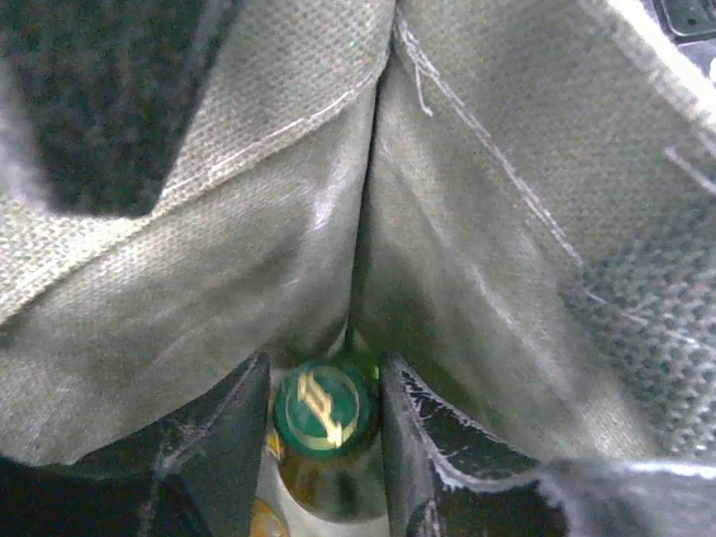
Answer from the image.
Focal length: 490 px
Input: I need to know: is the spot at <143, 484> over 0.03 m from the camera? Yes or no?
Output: yes
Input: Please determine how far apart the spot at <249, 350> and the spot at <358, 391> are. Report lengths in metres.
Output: 0.035 m
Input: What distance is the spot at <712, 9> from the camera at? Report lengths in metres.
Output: 0.357 m
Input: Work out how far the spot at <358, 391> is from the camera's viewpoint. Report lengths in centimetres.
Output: 13.7 cm
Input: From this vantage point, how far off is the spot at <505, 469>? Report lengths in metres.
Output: 0.069 m
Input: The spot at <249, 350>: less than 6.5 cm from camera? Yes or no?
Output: no
